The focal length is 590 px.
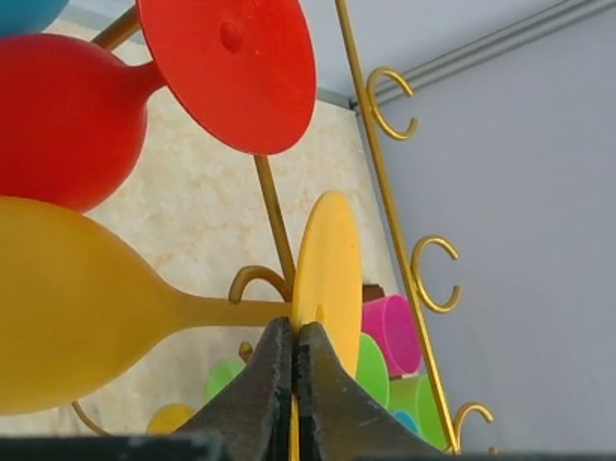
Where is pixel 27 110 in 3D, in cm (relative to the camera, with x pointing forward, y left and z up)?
(20.5, 9.9, 4.2)

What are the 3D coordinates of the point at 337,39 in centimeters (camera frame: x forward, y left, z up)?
(83.8, -4.1, 26.7)

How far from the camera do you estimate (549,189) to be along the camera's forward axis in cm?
92.0

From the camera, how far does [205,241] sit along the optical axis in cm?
64.1

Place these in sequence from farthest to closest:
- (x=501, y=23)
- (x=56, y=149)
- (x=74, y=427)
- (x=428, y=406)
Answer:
1. (x=501, y=23)
2. (x=428, y=406)
3. (x=74, y=427)
4. (x=56, y=149)

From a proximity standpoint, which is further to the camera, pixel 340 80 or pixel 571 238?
pixel 340 80

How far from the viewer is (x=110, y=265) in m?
0.179

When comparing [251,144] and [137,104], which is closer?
[251,144]

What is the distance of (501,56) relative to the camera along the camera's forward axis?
0.960 m

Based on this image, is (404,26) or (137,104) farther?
(404,26)

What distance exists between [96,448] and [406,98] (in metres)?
1.061

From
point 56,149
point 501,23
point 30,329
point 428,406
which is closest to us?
point 30,329

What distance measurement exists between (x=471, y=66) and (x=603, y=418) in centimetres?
59.0

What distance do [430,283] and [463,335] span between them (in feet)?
0.345

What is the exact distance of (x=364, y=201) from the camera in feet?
3.211

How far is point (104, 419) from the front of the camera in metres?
0.480

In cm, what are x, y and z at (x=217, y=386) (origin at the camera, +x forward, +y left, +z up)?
(59.4, 9.4, -16.1)

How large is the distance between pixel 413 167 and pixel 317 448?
99.8 cm

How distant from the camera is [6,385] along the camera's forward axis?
172 mm

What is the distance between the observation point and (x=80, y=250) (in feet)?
0.582

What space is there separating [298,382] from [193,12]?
4.39 inches

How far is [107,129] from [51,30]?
0.404 metres

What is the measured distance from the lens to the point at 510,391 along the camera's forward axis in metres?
0.954
